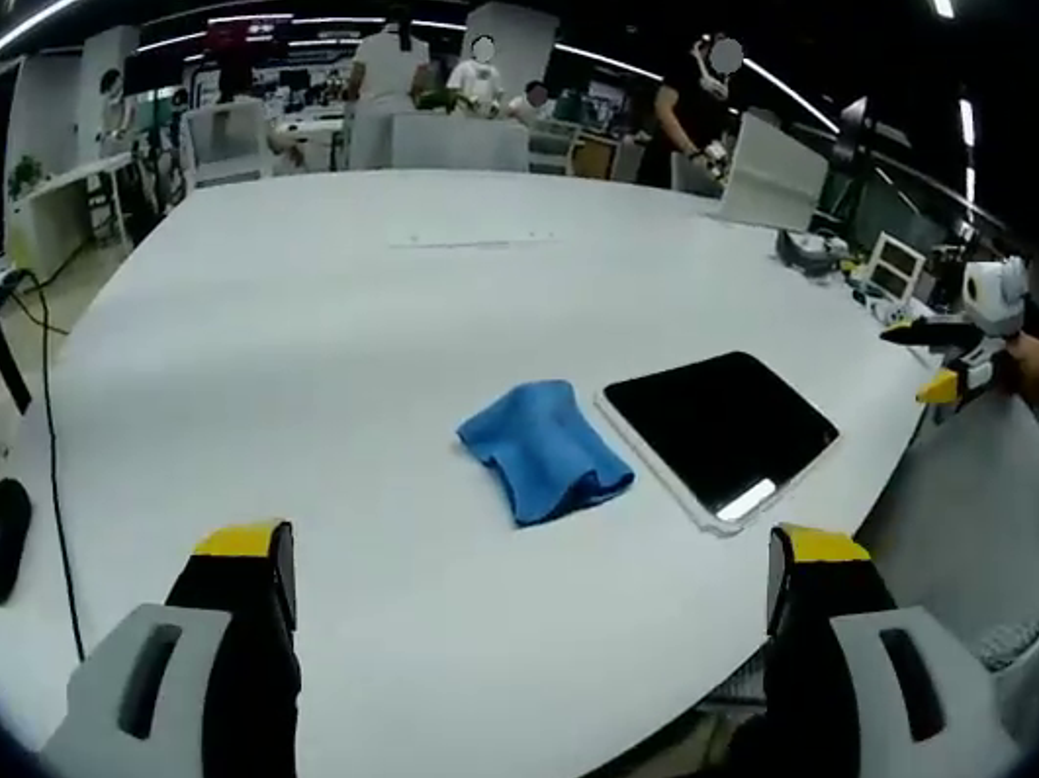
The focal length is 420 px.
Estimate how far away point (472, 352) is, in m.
0.386
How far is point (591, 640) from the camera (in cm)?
18.5
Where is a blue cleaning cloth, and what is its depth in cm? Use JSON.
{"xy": [554, 464], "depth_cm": 26.4}
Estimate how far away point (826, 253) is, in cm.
87.6
